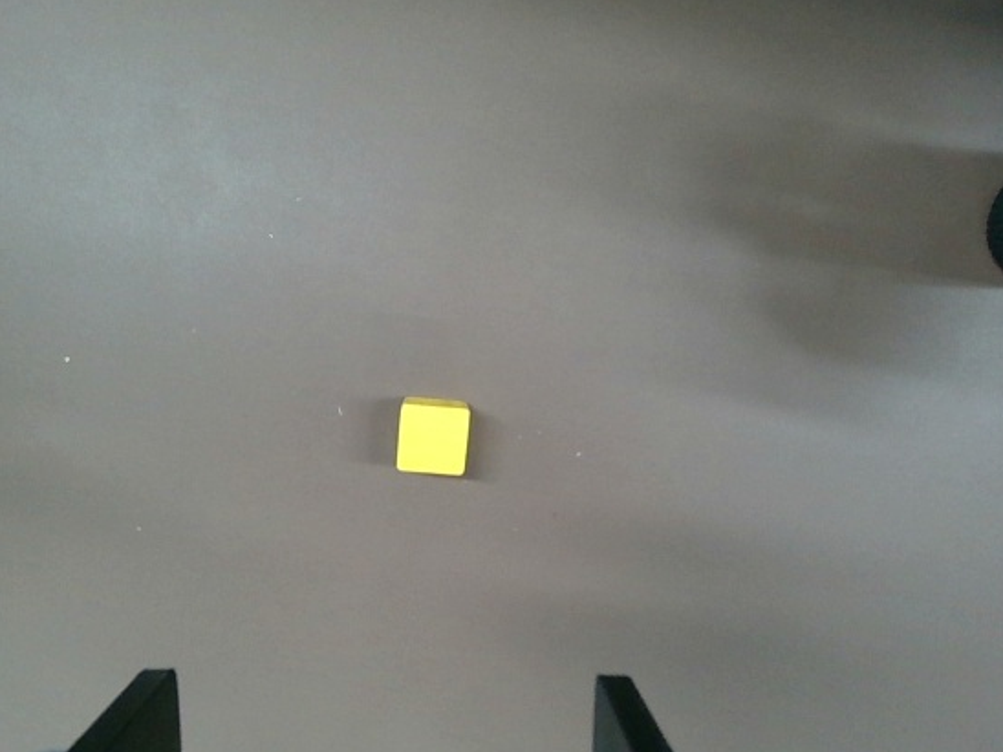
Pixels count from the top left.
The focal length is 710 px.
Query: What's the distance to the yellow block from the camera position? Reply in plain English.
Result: That's 51 centimetres.
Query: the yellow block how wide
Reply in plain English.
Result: About 5 centimetres, judging by the image.
